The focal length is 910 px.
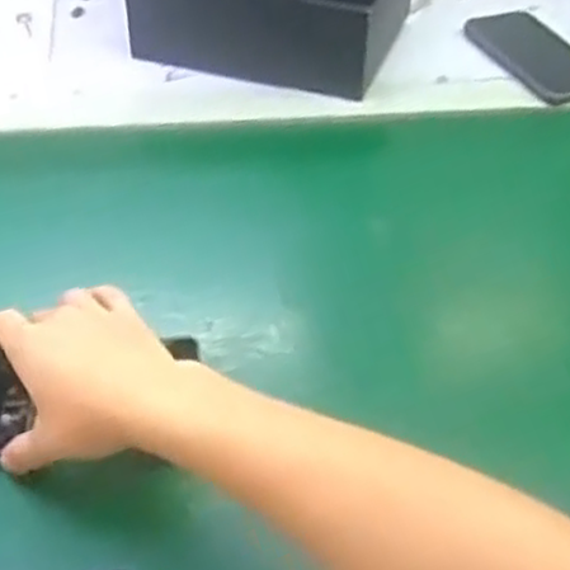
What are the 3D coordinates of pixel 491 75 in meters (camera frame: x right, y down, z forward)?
(0.196, -0.198, 0.888)

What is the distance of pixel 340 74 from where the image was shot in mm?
819

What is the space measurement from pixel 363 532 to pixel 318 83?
0.550m

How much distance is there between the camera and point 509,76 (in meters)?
0.880

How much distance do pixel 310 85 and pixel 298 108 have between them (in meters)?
0.024

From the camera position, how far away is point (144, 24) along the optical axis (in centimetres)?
86.3

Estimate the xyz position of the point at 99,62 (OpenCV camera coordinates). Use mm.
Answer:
(-176, -209, 874)

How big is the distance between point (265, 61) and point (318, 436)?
52.7 centimetres

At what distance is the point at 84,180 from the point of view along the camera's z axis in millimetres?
853

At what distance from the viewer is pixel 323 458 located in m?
0.385

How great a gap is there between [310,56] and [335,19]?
43 millimetres

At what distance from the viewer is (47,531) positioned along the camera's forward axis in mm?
511

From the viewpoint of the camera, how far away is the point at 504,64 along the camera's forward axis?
2.943ft

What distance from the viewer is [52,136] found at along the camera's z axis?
0.827m

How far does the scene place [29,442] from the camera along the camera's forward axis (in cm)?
48.1

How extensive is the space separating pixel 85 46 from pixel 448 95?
0.352 m

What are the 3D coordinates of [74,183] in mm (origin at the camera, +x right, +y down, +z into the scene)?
(-197, -94, 852)
